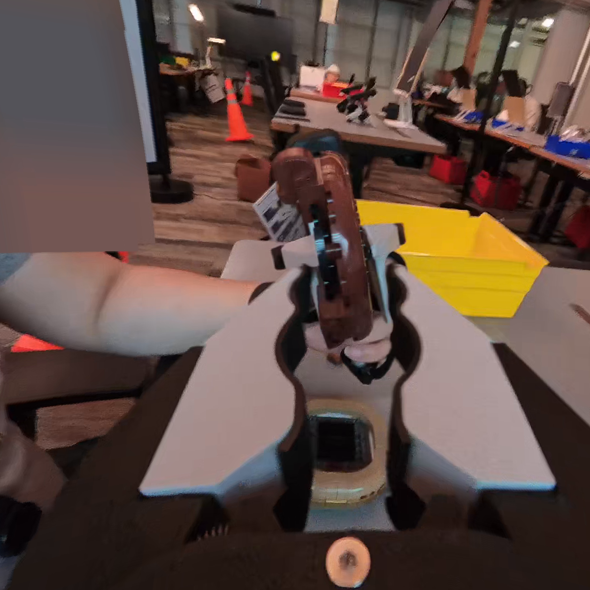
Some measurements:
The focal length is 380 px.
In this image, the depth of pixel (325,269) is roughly 13.3 centimeters.
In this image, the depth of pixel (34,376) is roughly 52.5 centimeters.
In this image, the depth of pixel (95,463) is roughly 7.3 centimeters.
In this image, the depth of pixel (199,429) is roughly 7.7 centimeters.
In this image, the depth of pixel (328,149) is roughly 29.2 centimeters.
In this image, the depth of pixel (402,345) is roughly 10.0 centimeters.
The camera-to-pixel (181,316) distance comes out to 39.3 centimeters.
